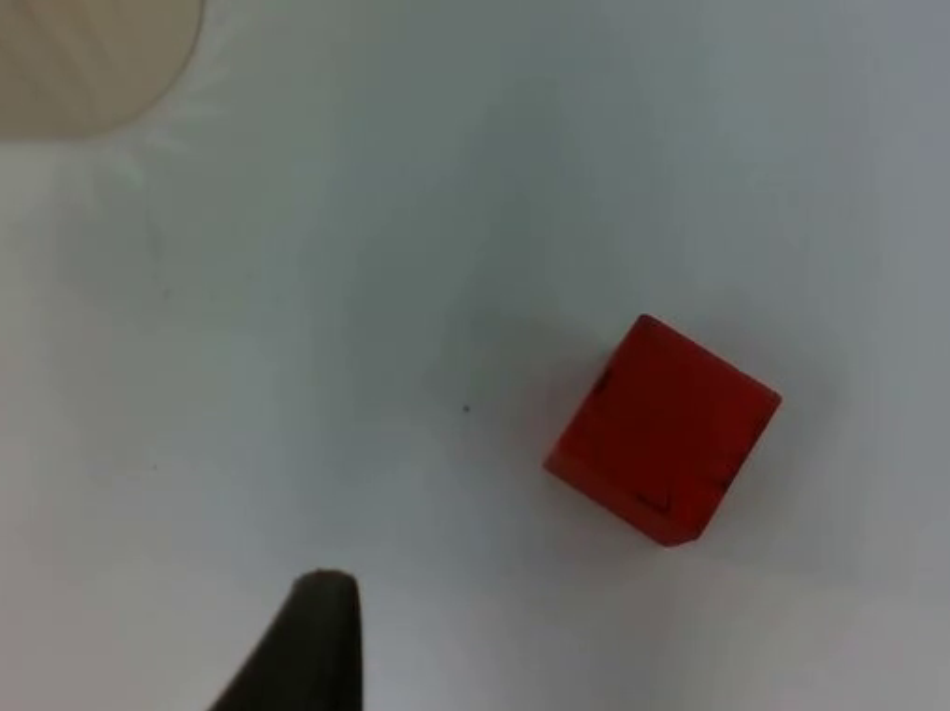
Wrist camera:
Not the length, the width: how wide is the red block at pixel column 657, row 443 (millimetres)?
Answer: About 47 mm
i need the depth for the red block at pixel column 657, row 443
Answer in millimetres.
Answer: About 336 mm
